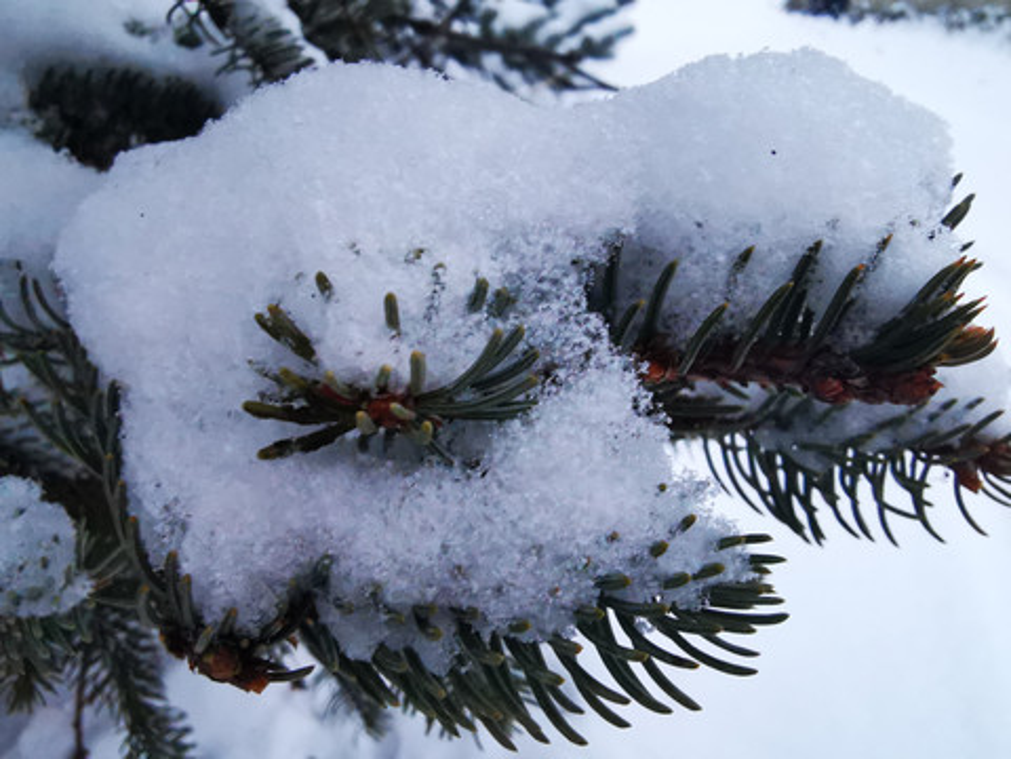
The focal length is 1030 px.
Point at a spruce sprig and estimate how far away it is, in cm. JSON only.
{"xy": [386, 401], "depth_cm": 17.2}
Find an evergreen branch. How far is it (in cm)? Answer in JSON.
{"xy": [527, 673], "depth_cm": 18.1}
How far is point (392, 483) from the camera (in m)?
0.187
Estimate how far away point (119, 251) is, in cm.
21.1
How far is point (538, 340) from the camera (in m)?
0.192
